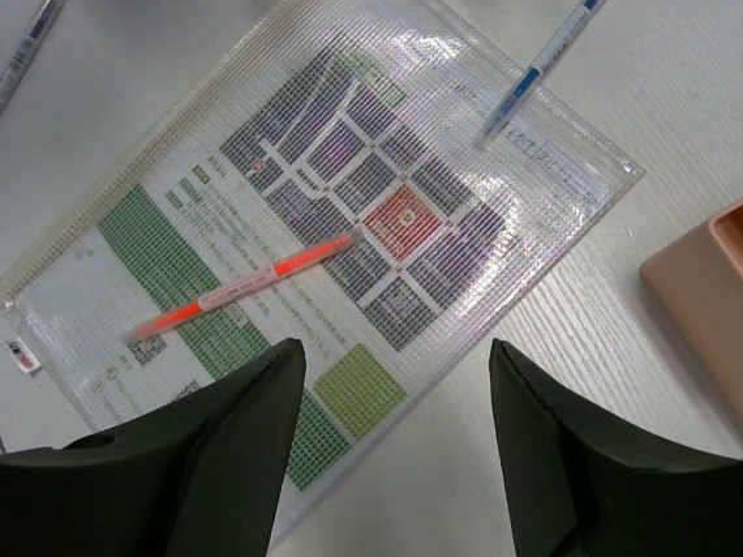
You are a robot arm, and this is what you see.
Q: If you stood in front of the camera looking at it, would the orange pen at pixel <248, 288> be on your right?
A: yes
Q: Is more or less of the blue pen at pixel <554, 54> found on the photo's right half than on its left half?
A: more
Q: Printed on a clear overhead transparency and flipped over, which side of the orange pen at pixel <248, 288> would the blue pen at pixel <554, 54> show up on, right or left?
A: left
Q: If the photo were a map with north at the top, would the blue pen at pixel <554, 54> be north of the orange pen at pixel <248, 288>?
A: yes
